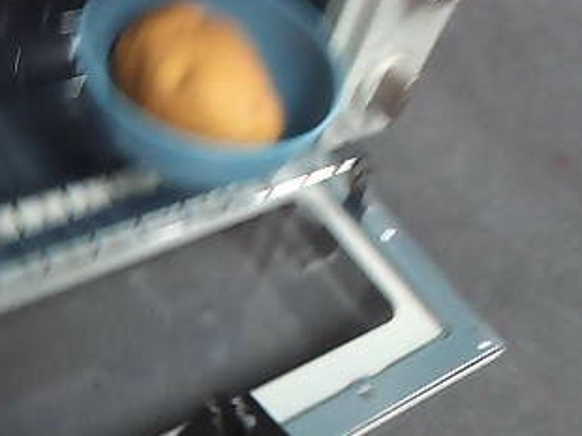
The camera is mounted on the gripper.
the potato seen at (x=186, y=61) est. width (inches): 3.3
